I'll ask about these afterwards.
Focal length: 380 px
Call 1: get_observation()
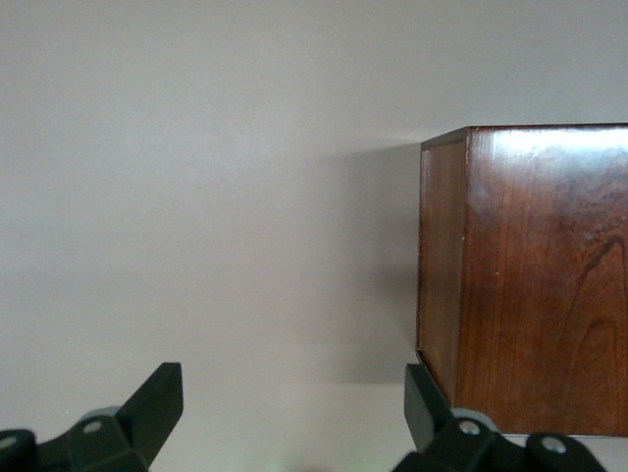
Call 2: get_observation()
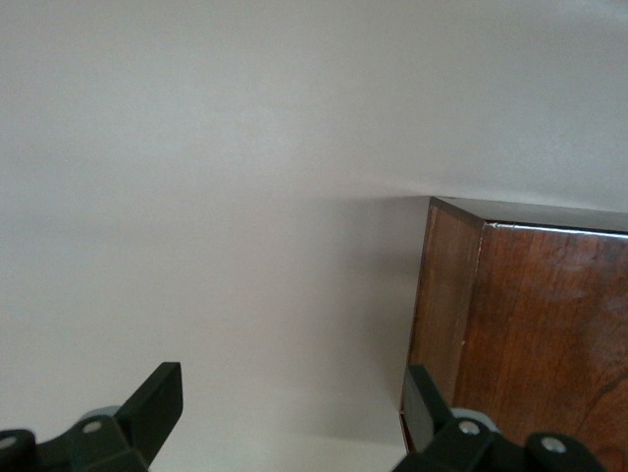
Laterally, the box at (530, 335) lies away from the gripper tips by 202 mm right.
